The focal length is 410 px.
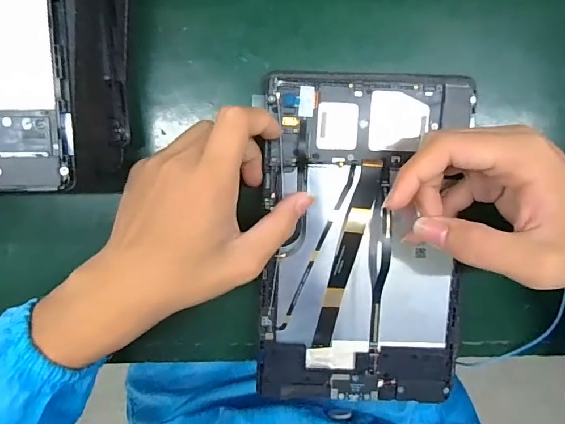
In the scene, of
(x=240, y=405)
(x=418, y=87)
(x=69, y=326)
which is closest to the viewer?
(x=69, y=326)

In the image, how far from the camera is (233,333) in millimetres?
325

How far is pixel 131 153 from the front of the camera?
0.301 metres

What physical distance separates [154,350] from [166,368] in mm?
179

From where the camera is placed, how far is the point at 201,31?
29.9cm

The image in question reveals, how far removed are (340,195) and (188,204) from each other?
11.6 centimetres

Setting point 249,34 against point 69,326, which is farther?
point 249,34

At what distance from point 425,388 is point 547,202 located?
17.4cm

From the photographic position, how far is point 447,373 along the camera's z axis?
318 mm

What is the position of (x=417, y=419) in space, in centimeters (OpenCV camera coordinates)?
(15.5, 23.9, 47.0)

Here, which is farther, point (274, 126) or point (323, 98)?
point (323, 98)

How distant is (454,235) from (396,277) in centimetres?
9.4

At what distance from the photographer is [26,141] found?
226 mm

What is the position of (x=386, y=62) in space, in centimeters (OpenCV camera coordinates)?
(7.7, -11.1, 30.2)

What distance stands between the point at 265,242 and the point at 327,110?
0.351ft

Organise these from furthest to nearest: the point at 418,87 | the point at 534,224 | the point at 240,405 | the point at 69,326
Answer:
the point at 240,405
the point at 418,87
the point at 69,326
the point at 534,224

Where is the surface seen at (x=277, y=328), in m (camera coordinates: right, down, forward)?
(-0.004, 0.089, 0.313)

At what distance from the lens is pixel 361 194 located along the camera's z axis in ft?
0.984

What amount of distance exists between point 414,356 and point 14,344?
275 millimetres

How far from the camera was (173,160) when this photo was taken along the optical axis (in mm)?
249

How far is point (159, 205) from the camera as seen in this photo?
0.244 metres

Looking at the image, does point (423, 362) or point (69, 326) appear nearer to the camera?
point (69, 326)

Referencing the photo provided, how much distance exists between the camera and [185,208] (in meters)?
0.239
